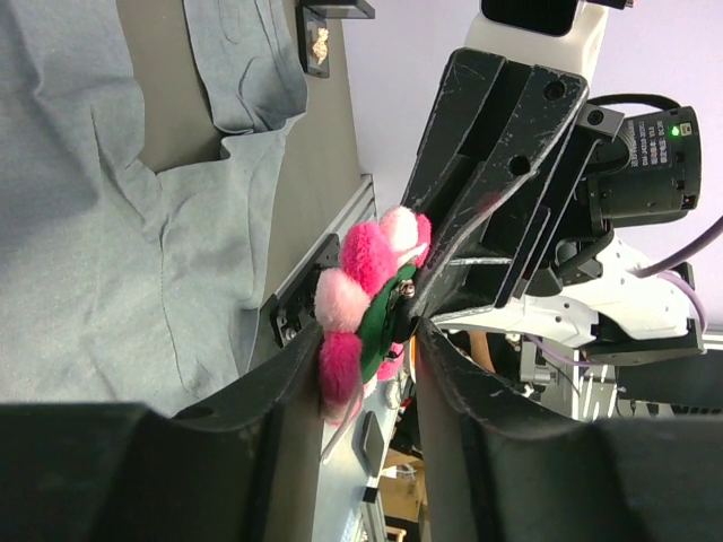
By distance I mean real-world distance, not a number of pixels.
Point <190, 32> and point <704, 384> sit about 105.9 cm from each other.
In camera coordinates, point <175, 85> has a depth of 31.9 cm.
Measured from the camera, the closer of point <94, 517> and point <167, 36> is point <94, 517>.
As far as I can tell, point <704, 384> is 87.6 cm from the camera.
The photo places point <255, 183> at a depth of 41.9 cm.
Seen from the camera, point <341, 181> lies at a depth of 66.8 cm.
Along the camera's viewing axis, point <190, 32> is 32.9 cm out.
